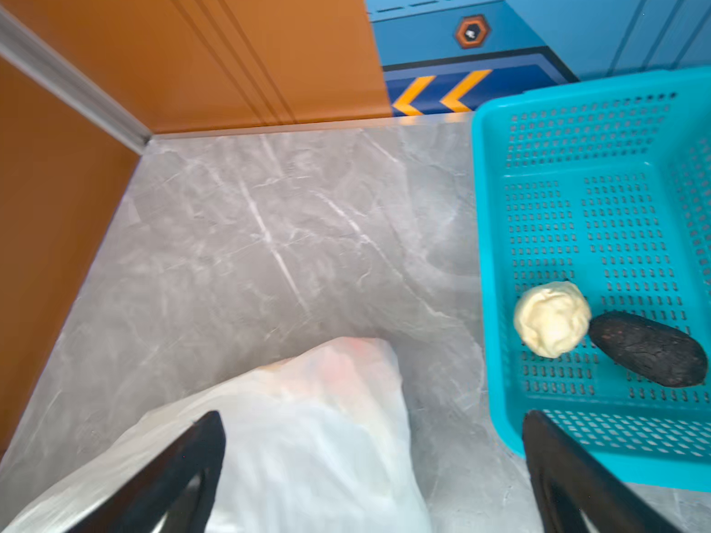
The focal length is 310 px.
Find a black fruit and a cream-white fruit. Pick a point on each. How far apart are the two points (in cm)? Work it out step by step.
Black fruit: at (649, 348), depth ~ 28.9 cm
Cream-white fruit: at (553, 317), depth ~ 30.5 cm
Gap across the image ~ 8.6 cm
Depth gap = 30.5 - 28.9 = 1.6 cm
Distance = sqrt(gap across the image**2 + depth gap**2) = sqrt(8.6**2 + 1.6**2) = 8.7 cm
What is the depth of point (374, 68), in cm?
49.4
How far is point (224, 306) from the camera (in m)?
0.50
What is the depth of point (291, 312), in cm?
46.2
